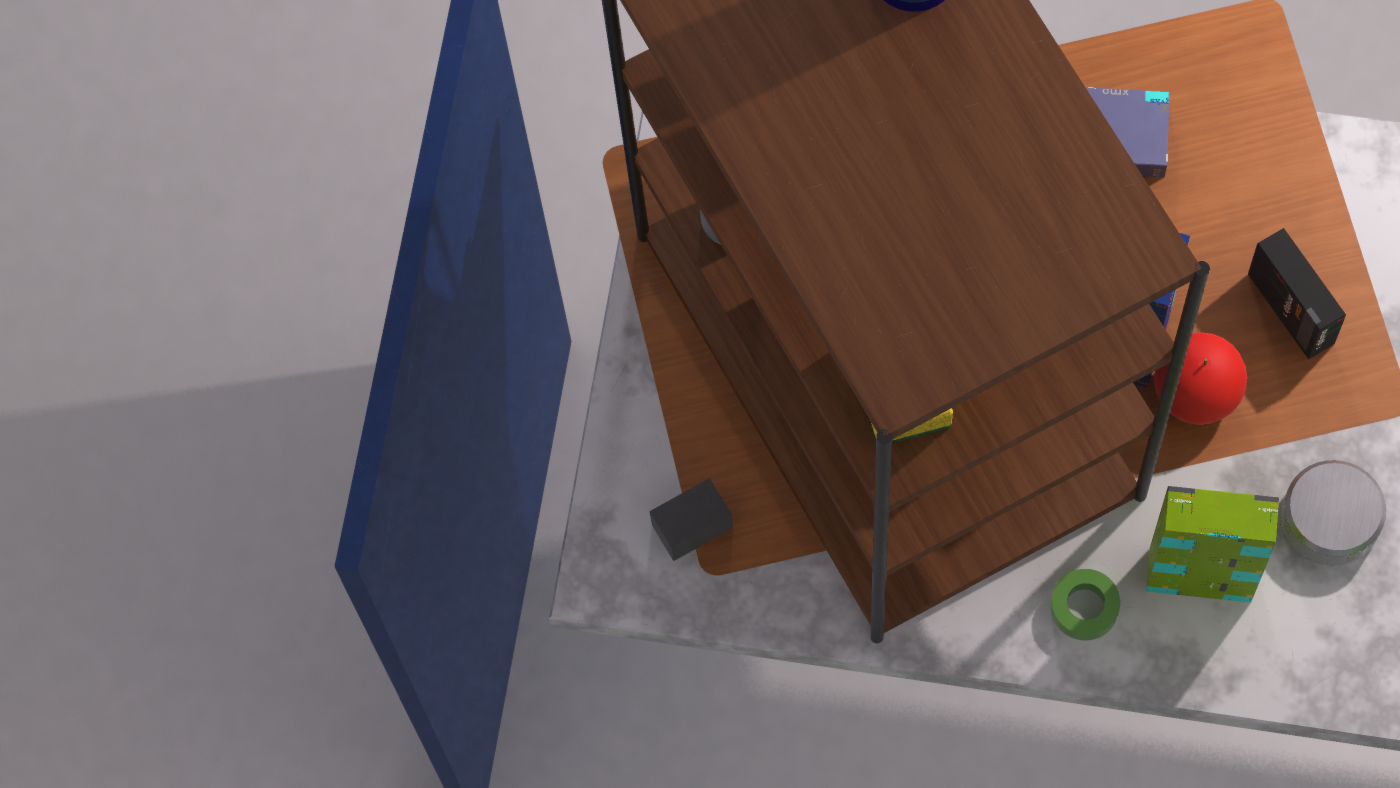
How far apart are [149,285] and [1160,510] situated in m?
1.521

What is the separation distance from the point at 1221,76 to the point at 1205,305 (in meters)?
0.220

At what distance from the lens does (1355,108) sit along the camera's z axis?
3.973 metres

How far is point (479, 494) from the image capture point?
3377 millimetres

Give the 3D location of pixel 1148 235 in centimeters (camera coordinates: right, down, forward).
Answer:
(31.9, -11.3, 239.3)

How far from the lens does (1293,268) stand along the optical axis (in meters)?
2.864

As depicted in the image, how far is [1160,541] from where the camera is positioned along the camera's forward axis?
2.722 metres

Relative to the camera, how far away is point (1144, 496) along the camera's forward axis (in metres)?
2.864

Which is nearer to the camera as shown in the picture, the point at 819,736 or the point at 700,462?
the point at 700,462

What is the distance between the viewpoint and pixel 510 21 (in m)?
4.055

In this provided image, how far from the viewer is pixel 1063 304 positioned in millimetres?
2378

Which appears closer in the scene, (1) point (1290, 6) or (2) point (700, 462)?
(2) point (700, 462)

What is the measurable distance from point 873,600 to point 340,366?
1.328m

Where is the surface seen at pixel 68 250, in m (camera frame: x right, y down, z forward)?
(-0.747, -0.170, 3.977)

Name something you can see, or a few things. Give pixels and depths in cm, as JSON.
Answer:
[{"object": "can", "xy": [1333, 512], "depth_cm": 283.0}]

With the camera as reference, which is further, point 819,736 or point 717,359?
point 819,736

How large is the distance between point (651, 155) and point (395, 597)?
1.561ft

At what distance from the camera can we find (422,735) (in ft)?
10.910
